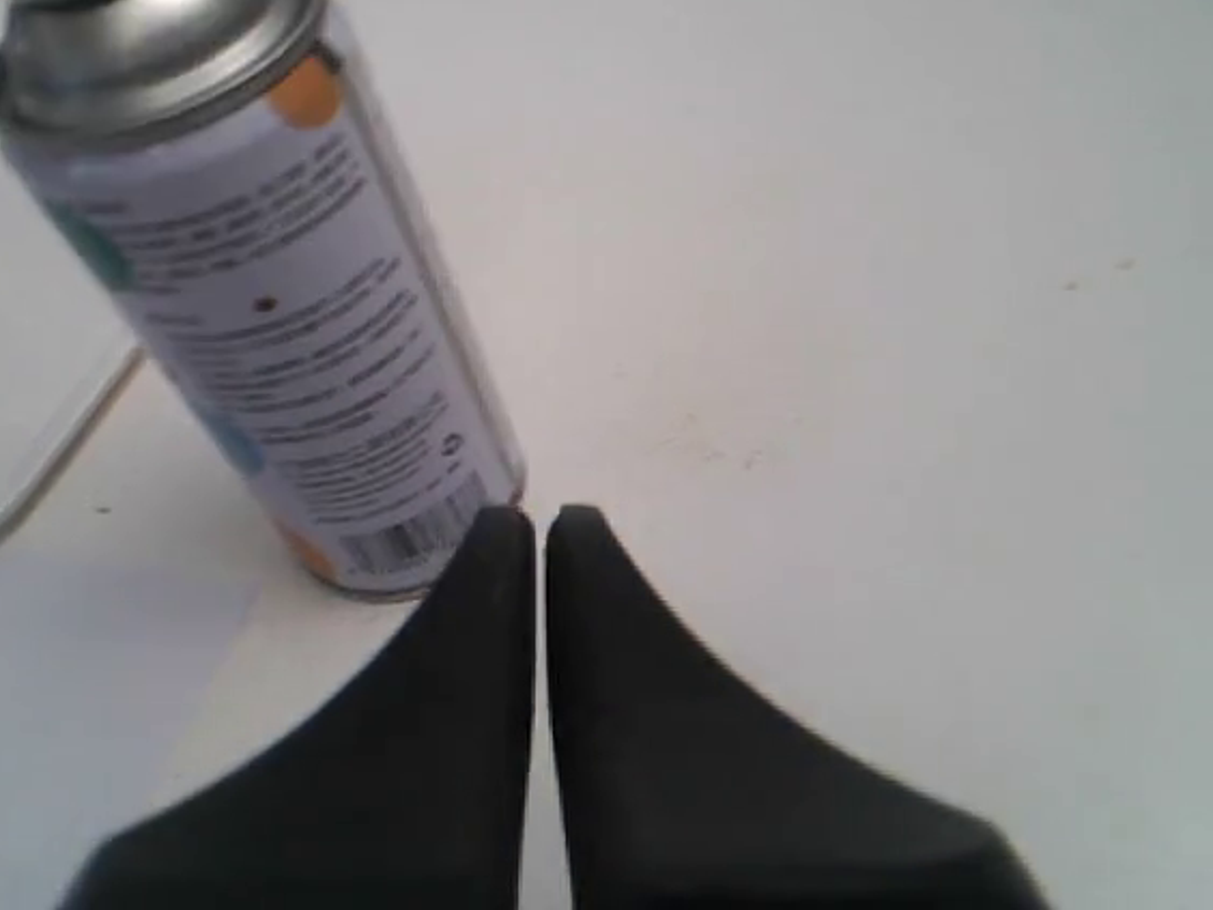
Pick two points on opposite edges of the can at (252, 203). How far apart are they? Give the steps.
Real size: about 5.4 cm
Edges: (117, 304), (380, 109)
Size in pixels = sqrt((380 - 117)^2 + (304 - 109)^2) = 327 px
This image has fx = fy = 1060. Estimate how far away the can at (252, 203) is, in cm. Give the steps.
Distance = focal length * real size / size in pixels = 1060 * 5.4 / 327 = 17.5 cm
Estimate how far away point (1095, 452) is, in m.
0.232
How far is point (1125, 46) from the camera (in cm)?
32.9
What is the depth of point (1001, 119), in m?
0.316
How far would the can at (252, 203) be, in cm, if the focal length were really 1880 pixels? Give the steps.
Distance = focal length * real size / size in pixels = 1880 * 5.4 / 327 = 31.0 cm
